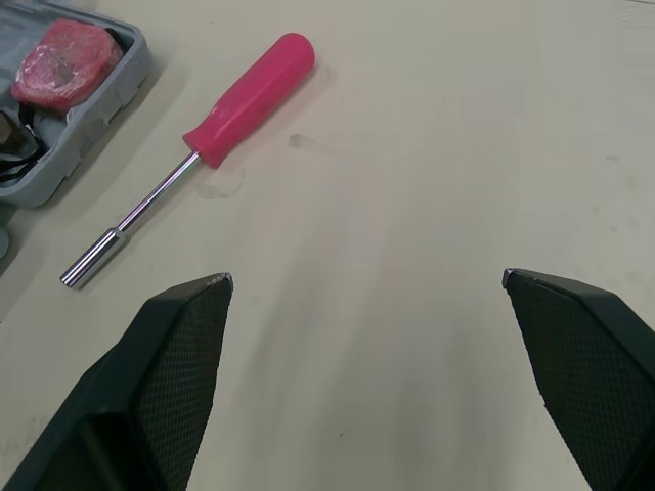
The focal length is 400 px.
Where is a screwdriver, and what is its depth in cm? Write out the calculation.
Position in the image: (278, 72)
Edges: (66, 284), (308, 42)
Apparent size = √((308 − 66)² + (284 − 42)²) = 342 px
Real size ≈ 17.6 cm
Depth = focal length × real size / apparent size = 400 × 17.6 / 342 = 20.6 cm
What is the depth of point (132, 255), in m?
0.198
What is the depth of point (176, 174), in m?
0.209
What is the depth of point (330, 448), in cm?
15.1
